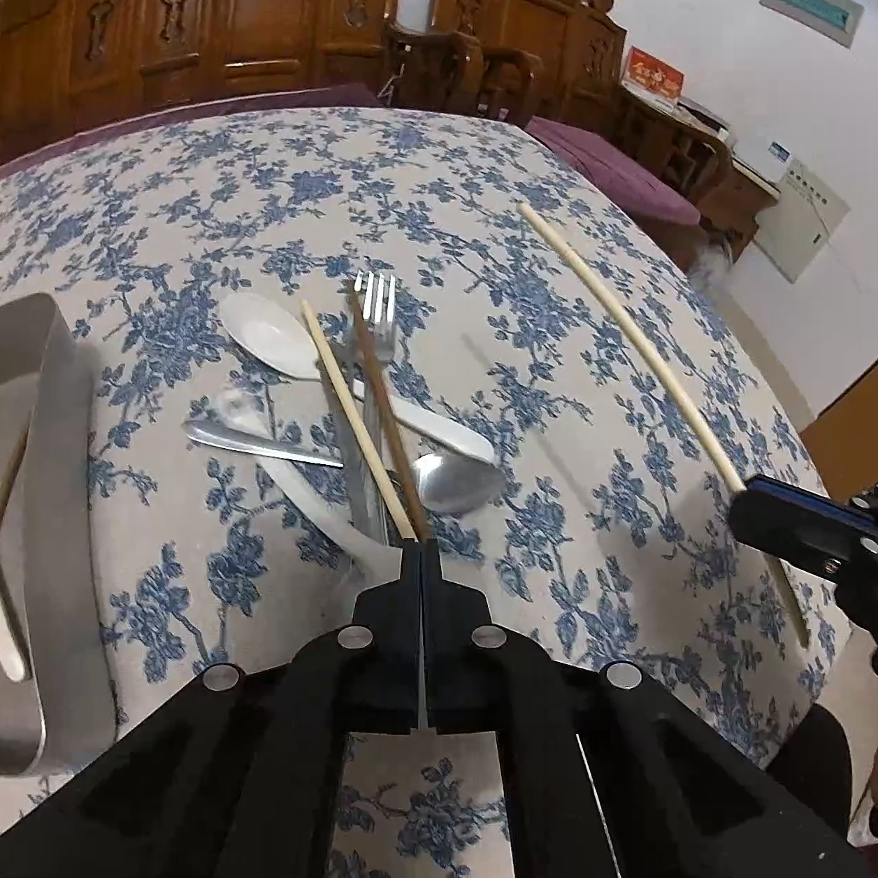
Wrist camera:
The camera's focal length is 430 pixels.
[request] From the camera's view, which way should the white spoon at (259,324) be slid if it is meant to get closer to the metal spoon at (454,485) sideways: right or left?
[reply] right
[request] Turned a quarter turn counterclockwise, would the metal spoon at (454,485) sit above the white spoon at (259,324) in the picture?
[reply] yes
